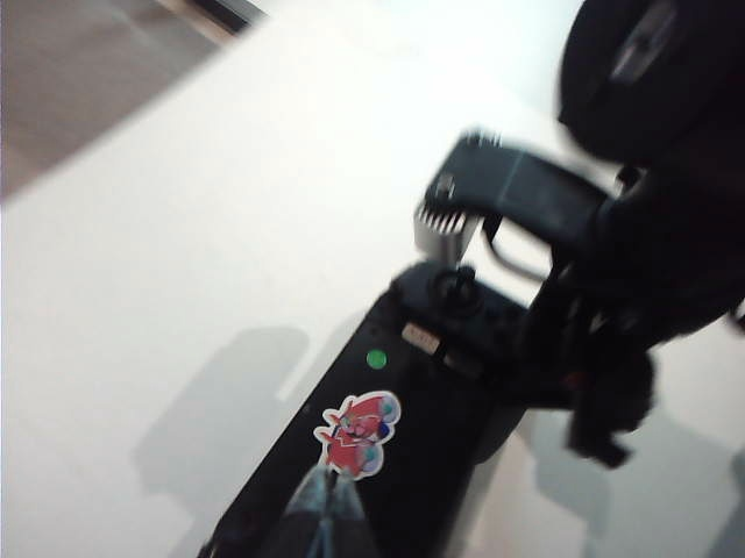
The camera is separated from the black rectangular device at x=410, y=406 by 251 mm.
